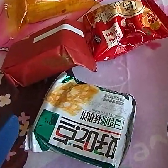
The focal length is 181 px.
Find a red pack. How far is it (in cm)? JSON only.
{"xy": [47, 60], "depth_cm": 13.1}
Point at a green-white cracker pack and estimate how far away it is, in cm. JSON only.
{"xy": [85, 123], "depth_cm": 11.2}
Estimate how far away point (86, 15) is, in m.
0.187
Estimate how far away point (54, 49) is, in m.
0.129
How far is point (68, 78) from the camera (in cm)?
13.5
